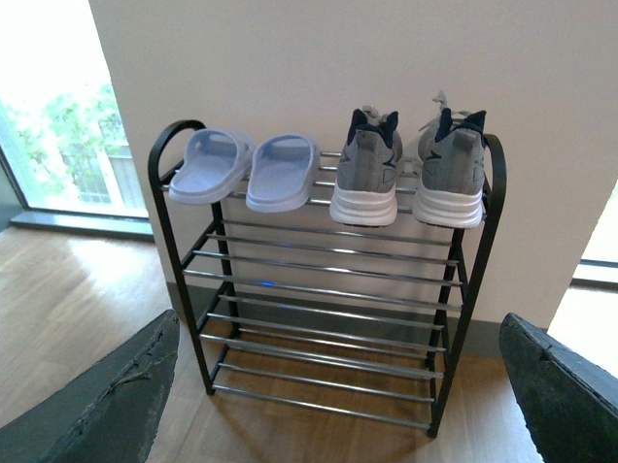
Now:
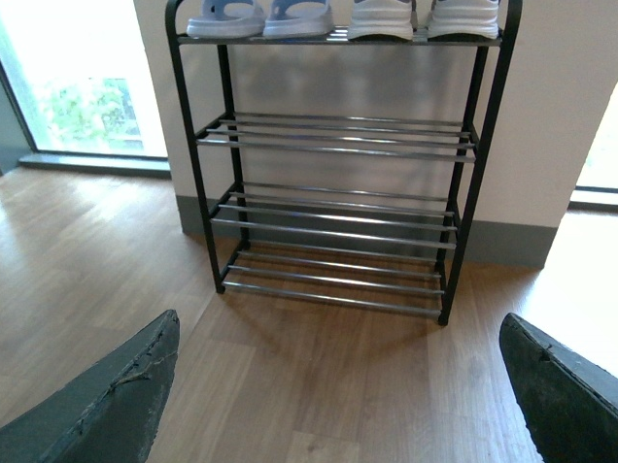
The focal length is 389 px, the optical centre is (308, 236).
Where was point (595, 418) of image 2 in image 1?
on the gripper
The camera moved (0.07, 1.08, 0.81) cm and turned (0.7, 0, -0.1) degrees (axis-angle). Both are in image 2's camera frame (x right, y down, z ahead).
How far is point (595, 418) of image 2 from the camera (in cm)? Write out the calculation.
Same point in image 1: it moves with the camera, so can't triangulate
Depth ≈ 7.0 cm
